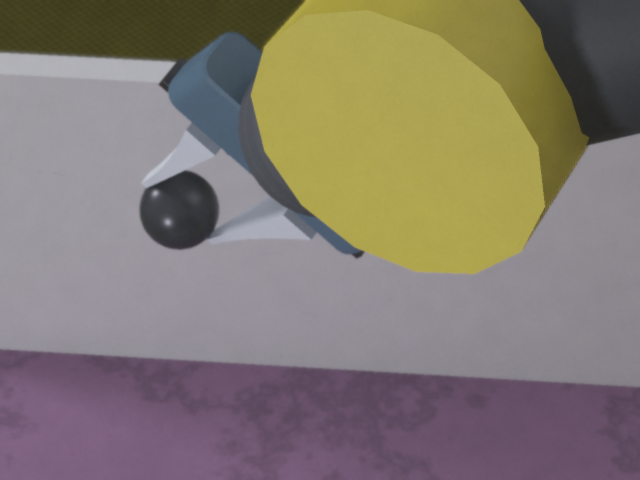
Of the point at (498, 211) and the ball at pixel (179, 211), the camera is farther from the ball at pixel (179, 211).
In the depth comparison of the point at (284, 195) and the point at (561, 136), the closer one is the point at (561, 136).
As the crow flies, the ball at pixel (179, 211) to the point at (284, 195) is 153 mm.
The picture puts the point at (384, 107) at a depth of 518 mm.
